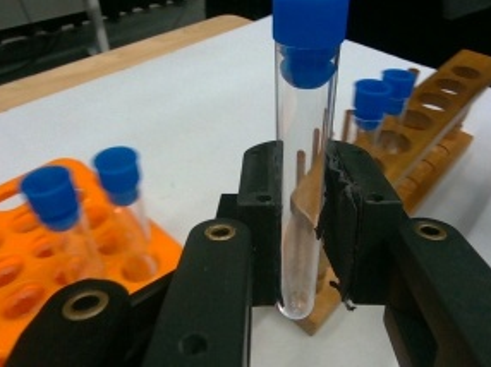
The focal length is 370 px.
Between the blue cap at (47, 184) and the blue-capped test tube at (309, 2), the one that comes first in depth is the blue-capped test tube.
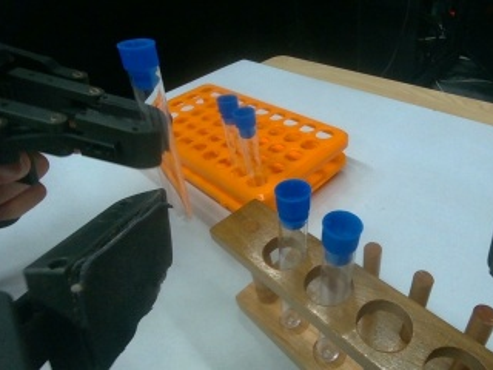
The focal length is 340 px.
Between the blue-capped tube at (137, 53) and the orange rack at (304, 144), the one that comes first in depth is the blue-capped tube.
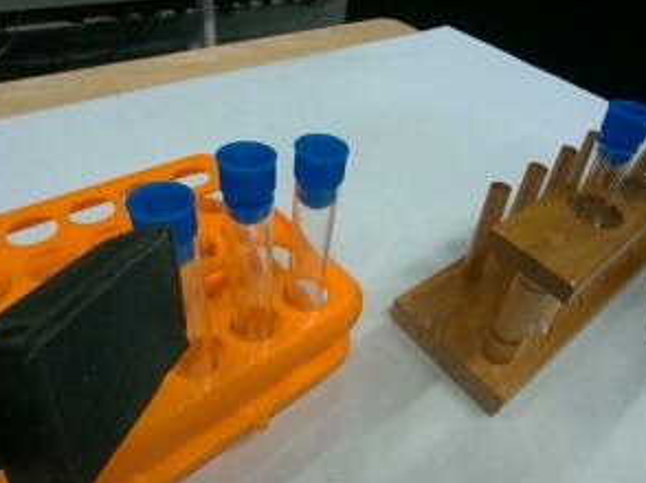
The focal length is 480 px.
Between the wooden tube rack at (578, 260) and the blue cap at (247, 159), the one that comes first in depth is the blue cap.
